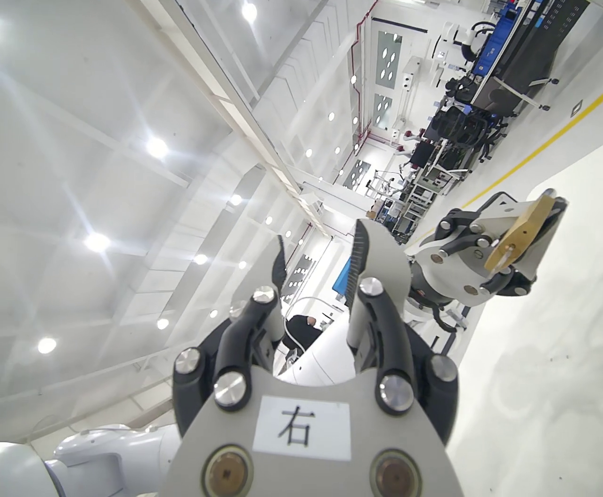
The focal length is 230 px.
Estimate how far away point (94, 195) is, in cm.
259.2
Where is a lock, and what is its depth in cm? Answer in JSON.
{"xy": [523, 229], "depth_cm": 12.6}
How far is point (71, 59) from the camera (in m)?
1.900
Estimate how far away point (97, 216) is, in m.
2.711
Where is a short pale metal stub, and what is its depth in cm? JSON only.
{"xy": [508, 252], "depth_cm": 13.6}
